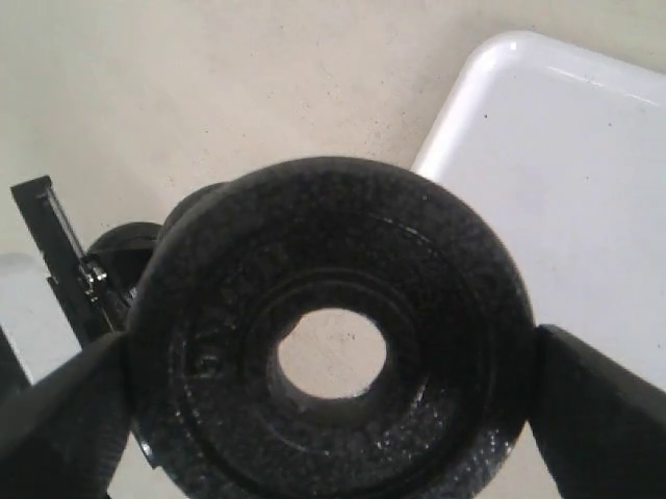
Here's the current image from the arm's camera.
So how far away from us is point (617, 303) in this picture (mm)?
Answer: I'd say 304 millimeters.
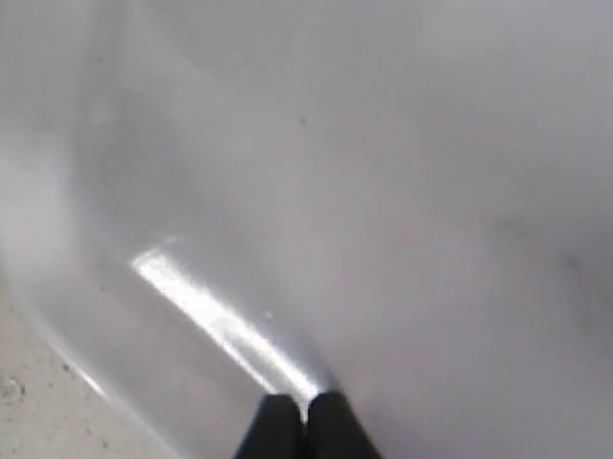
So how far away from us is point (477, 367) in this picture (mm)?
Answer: I'd say 108 millimeters.
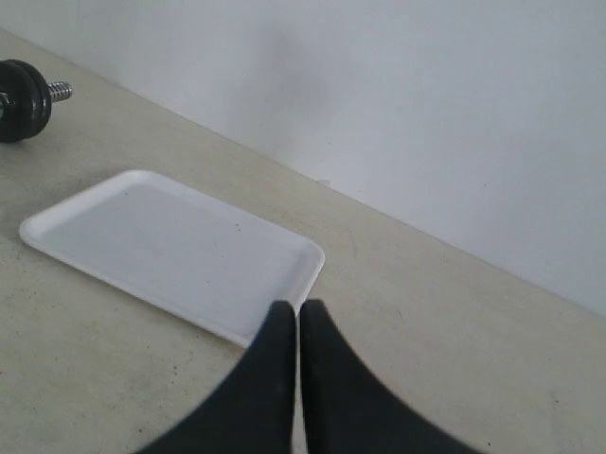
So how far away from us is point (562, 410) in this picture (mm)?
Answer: I'd say 452 millimeters.
